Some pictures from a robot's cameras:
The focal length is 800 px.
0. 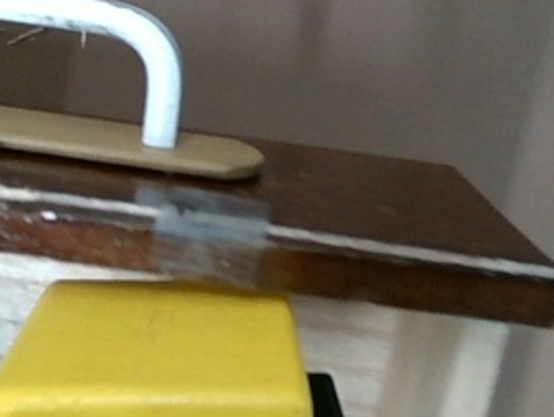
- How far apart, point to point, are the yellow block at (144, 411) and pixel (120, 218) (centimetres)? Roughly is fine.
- 4 centimeters
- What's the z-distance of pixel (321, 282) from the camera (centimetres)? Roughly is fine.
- 15 centimeters
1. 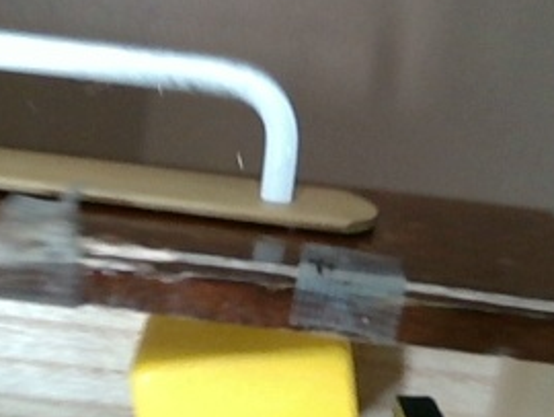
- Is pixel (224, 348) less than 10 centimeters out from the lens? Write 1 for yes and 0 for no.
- 0
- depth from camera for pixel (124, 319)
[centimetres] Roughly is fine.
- 24 centimeters
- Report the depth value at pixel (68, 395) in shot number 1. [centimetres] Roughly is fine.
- 24 centimeters
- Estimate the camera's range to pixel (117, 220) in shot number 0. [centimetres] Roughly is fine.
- 15 centimeters
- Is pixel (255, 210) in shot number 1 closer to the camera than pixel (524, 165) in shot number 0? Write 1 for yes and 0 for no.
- 1
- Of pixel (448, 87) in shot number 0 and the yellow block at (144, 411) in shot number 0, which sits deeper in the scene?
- Pixel (448, 87) in shot number 0
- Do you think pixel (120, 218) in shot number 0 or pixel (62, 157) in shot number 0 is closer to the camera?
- Pixel (120, 218) in shot number 0
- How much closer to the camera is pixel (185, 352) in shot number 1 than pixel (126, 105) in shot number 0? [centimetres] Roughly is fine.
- 13 centimeters
